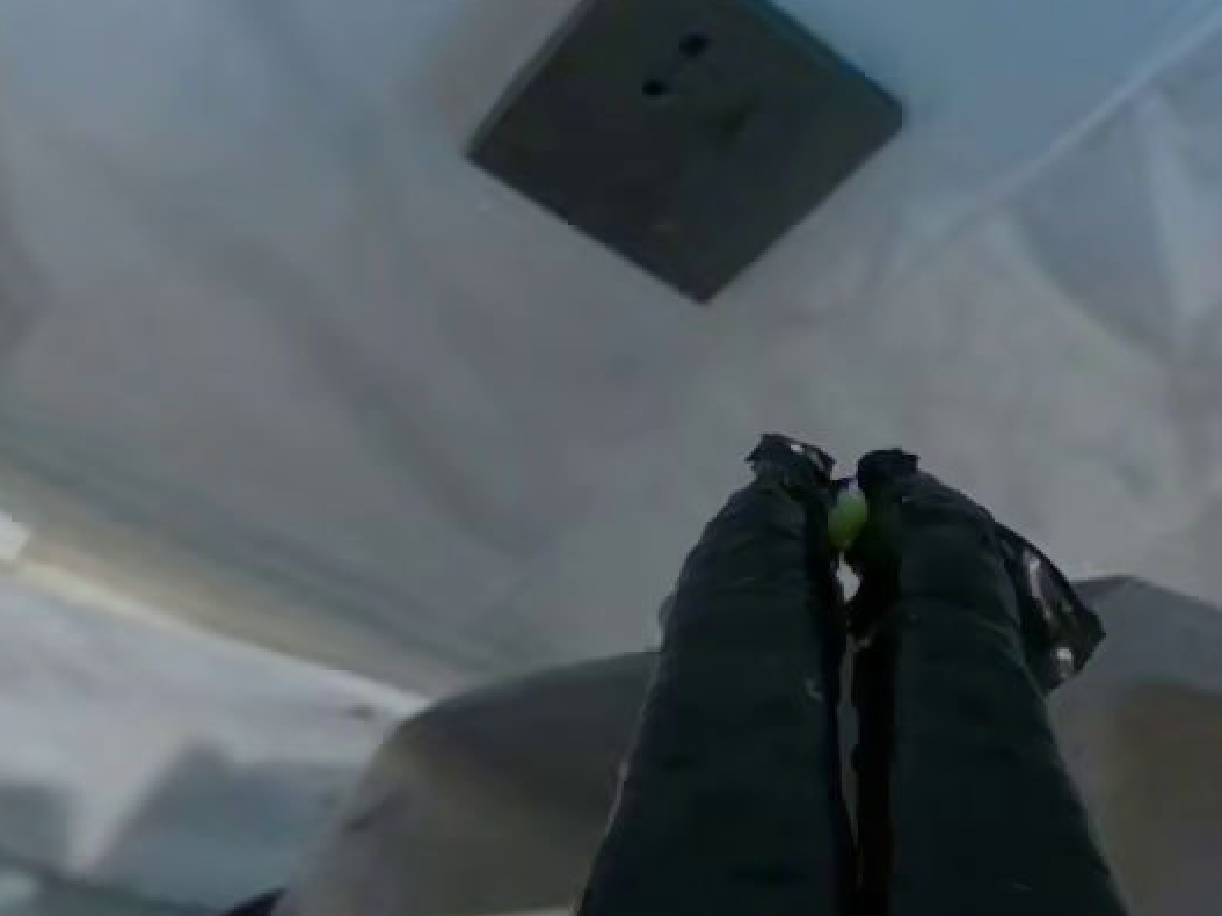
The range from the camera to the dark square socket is 16.6 inches.
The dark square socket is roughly 3.6 inches across.
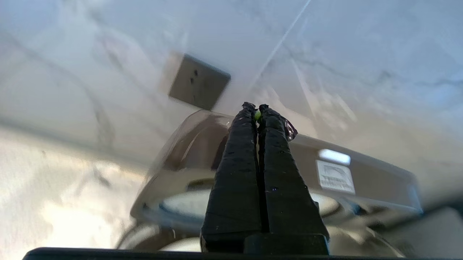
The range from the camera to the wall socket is 17.0 inches.
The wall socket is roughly 3.5 inches across.
